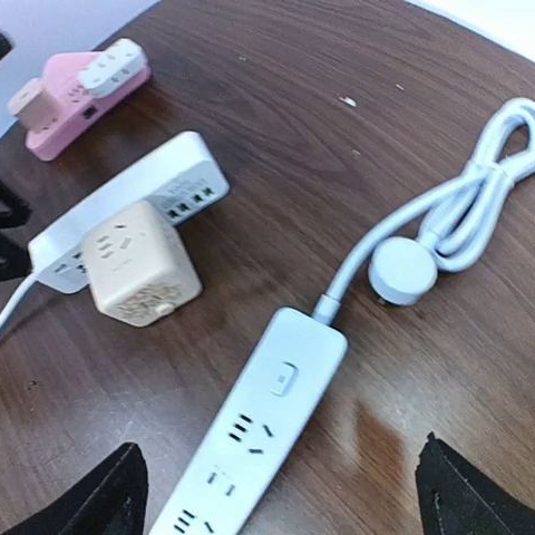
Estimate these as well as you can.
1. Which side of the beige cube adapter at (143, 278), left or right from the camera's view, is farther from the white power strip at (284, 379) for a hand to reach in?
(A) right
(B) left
(B) left
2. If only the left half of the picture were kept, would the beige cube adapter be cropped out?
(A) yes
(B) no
(B) no
